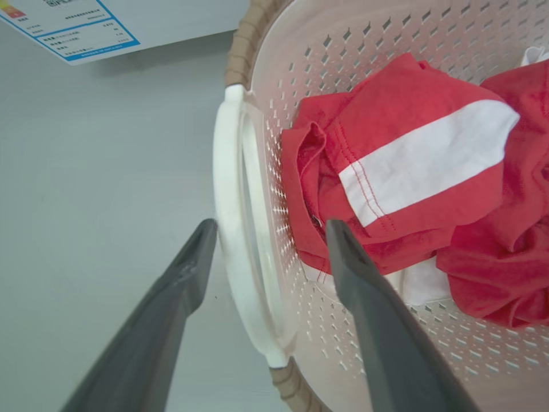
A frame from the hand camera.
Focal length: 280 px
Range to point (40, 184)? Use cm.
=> about 26.5cm
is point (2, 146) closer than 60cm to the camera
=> yes
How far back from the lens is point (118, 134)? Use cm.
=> about 27.0cm
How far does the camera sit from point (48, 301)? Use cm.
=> about 25.5cm
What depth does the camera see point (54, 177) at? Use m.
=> about 0.266m
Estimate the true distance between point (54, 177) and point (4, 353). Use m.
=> about 0.178m
